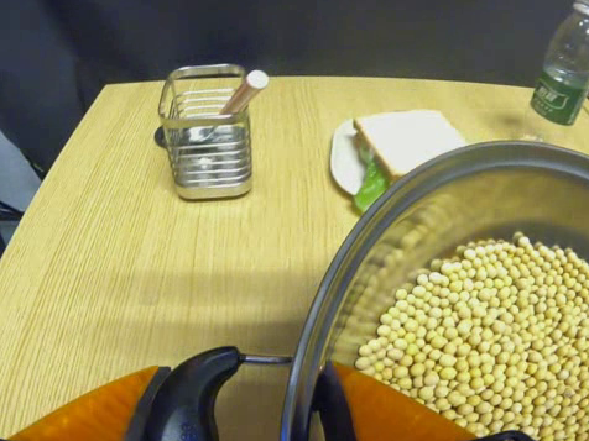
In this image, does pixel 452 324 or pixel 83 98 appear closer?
pixel 452 324

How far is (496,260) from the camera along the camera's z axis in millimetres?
220

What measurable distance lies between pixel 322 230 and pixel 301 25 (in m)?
0.36

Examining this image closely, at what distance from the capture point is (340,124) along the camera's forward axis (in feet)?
1.50

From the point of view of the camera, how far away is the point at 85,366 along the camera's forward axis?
0.23 m

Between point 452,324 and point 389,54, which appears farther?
point 389,54

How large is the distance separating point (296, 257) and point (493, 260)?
0.514 ft

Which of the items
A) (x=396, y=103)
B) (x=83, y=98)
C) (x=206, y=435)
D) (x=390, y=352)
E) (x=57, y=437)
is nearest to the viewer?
(x=57, y=437)

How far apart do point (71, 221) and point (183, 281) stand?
0.445ft

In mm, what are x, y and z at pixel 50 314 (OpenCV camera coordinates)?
(-183, 88, 251)

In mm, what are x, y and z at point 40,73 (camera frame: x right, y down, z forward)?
(-406, -265, 491)

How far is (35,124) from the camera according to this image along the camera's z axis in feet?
1.78

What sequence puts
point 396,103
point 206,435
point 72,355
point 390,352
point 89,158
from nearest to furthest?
point 206,435 → point 390,352 → point 72,355 → point 89,158 → point 396,103

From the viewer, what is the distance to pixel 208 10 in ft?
1.56

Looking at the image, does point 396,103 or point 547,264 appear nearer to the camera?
point 547,264

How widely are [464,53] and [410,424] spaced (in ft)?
2.02

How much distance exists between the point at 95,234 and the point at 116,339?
12.0 centimetres

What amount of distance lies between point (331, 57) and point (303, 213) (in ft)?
1.10

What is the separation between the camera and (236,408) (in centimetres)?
22.3

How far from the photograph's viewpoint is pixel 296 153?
416mm

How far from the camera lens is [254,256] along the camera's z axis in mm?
316

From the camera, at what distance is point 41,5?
408 mm

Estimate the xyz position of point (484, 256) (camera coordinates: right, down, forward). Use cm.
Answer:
(11.7, 2.7, 22.0)
